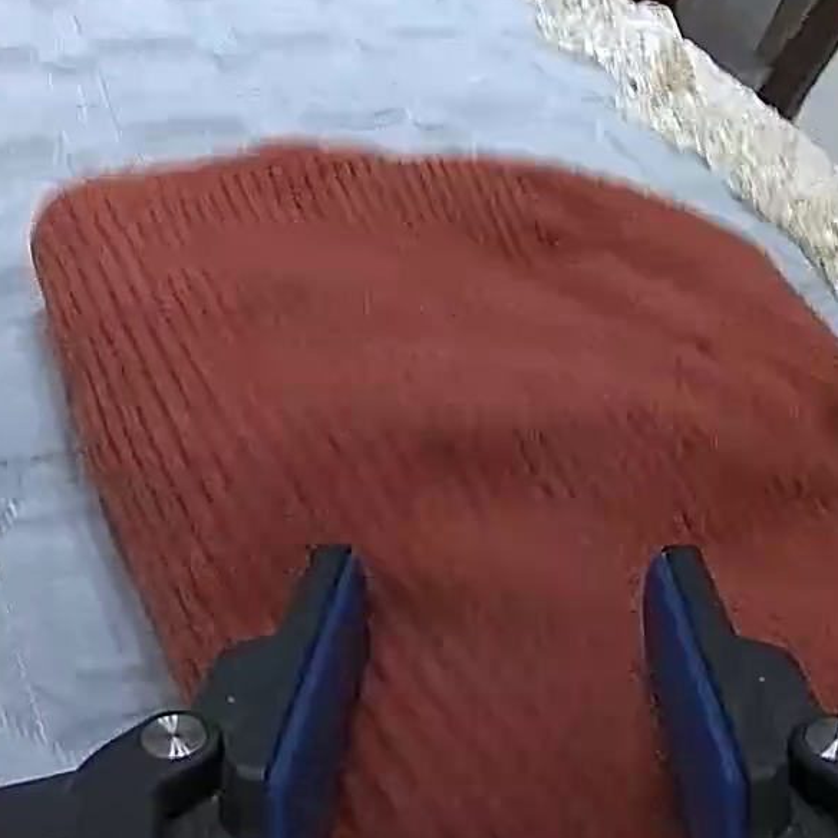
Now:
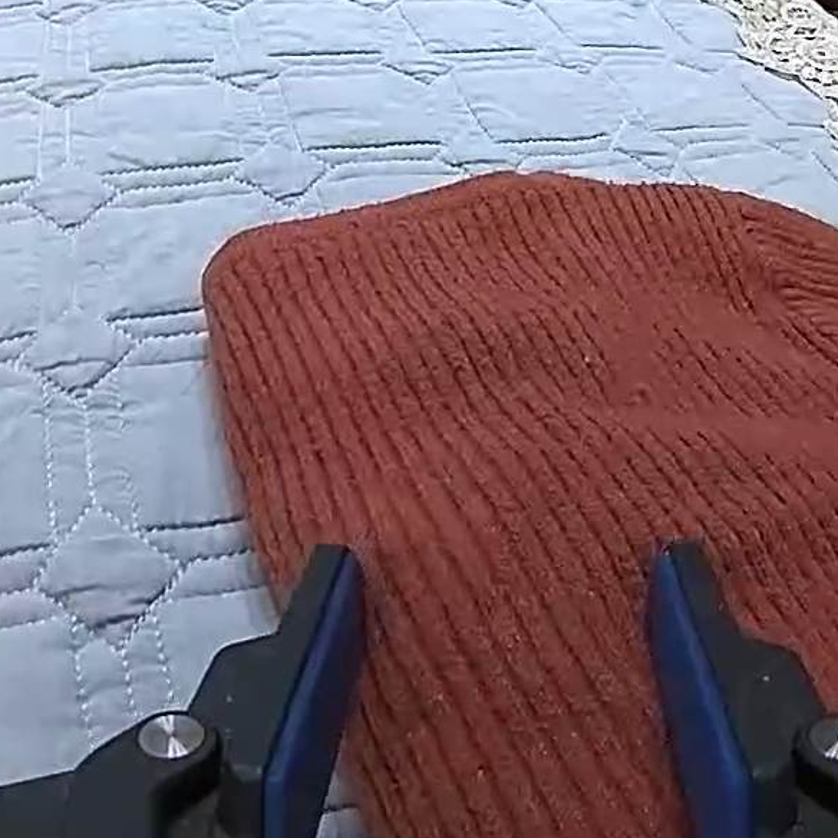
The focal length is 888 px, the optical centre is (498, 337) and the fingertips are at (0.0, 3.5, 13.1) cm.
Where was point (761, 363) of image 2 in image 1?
[537, 311]
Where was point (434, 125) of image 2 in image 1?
[241, 105]
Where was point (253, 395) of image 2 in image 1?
[76, 342]
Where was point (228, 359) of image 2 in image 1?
[50, 311]
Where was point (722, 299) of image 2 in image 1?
[500, 255]
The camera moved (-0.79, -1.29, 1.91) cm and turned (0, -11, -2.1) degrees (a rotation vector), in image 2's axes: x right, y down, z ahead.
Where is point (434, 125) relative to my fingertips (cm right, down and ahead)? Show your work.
In image 1: (241, 105)
Lens distortion: too large to triangulate
Estimated depth ≈ 28.0 cm
Right of the camera = (x - centre x) * depth / focal length = (434 - 498) * 28.0 / 888 = -2.0 cm
Down from the camera = (y - centre y) * depth / focal length = (125 - 337) * 28.0 / 888 = -6.7 cm
From the fingertips = (right, down, depth) - fingertips = (-2.0, -6.7, 28.0) - (0.0, 3.5, 13.1) = (-2.0, -10.2, 14.9) cm
Is that point where the fingertips would close? no
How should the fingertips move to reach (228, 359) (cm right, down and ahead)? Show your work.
In image 1: (50, 311)
Lens distortion: too large to triangulate
Estimated depth ≈ 16.9 cm
Right of the camera ≈ -5.3 cm
Down from the camera ≈ 0.4 cm
From the fingertips = (right, down, depth) - fingertips = (-5.3, 0.4, 16.9) - (0.0, 3.5, 13.1) = (-5.3, -3.1, 3.8) cm
Is that point where the fingertips would close? no
